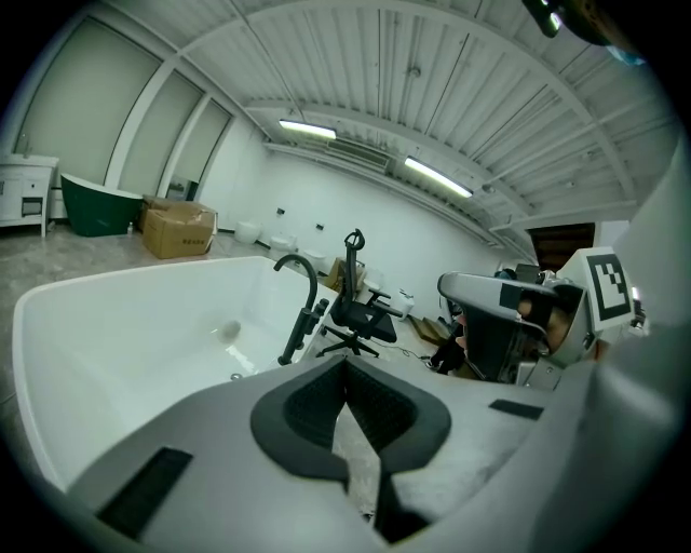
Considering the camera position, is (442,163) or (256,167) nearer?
(442,163)

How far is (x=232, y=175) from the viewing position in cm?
298.1

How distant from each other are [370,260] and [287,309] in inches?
109.07

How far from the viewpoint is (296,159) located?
3.599m

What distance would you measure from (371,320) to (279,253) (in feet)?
9.606

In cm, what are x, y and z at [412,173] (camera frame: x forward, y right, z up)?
(296.6, 144.3, 218.1)

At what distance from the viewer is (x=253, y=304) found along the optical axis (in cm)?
121.7

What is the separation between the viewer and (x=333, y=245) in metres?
3.790

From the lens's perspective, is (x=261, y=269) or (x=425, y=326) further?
(x=425, y=326)

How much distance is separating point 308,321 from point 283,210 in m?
4.122

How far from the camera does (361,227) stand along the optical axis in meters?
3.649

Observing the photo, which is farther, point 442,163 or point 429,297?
point 429,297

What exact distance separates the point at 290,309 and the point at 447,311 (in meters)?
1.679

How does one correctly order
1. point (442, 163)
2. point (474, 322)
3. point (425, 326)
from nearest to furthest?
point (474, 322) → point (442, 163) → point (425, 326)

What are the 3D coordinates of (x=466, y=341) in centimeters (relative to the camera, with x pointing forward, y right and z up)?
(14.6, 13.2, -7.1)

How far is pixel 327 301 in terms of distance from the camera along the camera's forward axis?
821mm

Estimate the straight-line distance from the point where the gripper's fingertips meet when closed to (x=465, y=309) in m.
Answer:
0.111

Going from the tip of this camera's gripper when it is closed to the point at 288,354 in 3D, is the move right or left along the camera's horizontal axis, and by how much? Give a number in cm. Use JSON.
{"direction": "left", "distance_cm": 17.3}

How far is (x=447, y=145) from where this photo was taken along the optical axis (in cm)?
177.4

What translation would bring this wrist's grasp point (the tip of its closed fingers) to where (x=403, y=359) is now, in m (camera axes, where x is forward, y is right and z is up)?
(1.833, 0.761, -1.034)

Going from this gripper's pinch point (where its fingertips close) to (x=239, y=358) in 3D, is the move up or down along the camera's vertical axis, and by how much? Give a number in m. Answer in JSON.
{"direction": "down", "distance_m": 0.443}

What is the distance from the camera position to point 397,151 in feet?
8.248

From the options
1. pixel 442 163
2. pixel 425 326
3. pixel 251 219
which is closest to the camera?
pixel 442 163

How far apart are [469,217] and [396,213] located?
1754 millimetres

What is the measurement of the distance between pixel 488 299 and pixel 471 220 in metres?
4.284

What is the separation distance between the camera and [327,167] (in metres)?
3.529

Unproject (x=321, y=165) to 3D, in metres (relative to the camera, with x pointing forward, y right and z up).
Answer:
(3.537, -0.573, 2.719)
